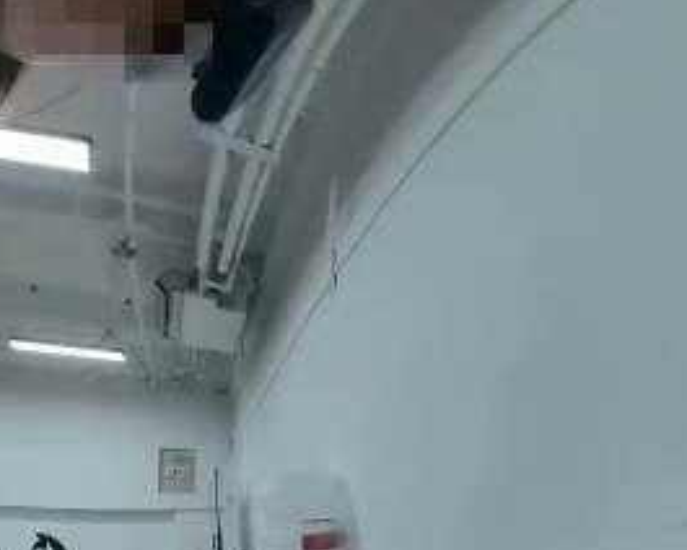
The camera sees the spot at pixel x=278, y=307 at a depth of 2537 mm.
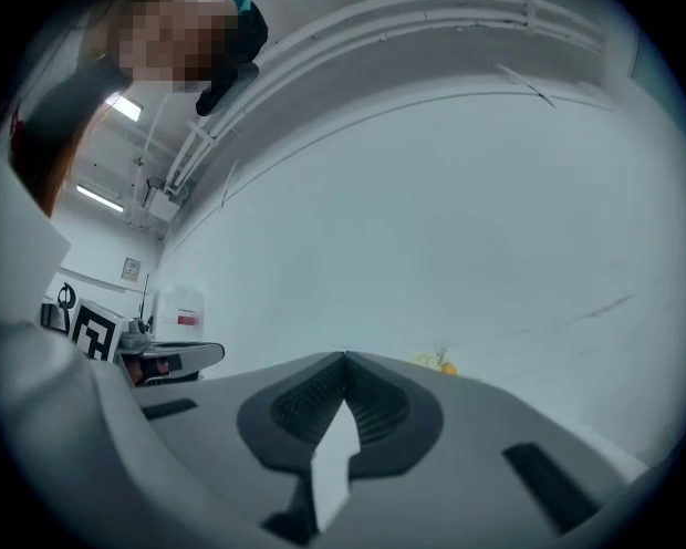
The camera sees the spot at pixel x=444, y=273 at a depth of 380 mm.
